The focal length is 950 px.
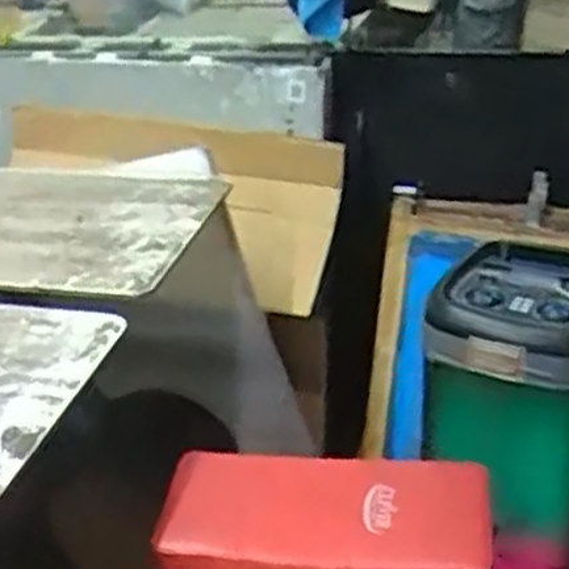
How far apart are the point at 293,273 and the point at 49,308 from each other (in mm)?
613

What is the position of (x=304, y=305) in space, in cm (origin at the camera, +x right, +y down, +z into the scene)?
(3.5, 3.8, 172.3)

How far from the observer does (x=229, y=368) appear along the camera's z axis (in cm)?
173.6

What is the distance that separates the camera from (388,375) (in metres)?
1.99

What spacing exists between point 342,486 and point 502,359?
0.28m

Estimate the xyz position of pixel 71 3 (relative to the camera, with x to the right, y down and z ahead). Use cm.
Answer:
(-58.5, -77.3, 260.1)

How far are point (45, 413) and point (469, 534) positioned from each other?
0.51 metres

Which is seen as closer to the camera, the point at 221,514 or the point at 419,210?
the point at 221,514

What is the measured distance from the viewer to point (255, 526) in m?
1.15

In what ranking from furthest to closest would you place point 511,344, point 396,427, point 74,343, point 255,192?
point 396,427
point 255,192
point 511,344
point 74,343

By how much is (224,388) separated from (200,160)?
17.09 inches

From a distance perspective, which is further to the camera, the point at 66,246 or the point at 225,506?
the point at 66,246

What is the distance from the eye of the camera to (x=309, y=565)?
111.0cm

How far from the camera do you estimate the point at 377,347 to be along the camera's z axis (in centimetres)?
197.9

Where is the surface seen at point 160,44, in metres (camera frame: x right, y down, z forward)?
(-0.242, -0.470, 1.854)

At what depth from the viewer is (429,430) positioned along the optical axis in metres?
1.48

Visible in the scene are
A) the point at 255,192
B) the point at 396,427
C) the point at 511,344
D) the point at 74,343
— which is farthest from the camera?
the point at 396,427

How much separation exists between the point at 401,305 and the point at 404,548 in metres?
0.81

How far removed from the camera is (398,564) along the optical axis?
1.10 m

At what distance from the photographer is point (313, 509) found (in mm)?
1193

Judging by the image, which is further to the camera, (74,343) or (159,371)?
(159,371)

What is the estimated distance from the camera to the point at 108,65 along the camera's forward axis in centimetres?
179.7

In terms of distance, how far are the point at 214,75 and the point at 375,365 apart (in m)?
0.69
